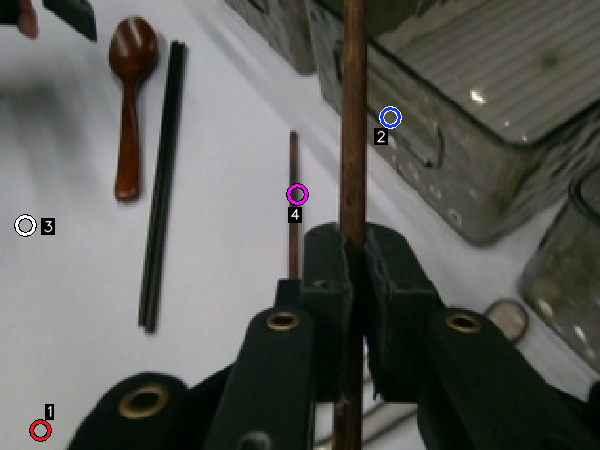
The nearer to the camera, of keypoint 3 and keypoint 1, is keypoint 1.
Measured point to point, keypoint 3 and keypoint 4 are 18.3 cm apart.
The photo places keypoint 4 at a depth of 23.8 cm.
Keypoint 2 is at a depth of 20.0 cm.
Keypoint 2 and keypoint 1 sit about 22.8 cm from each other.
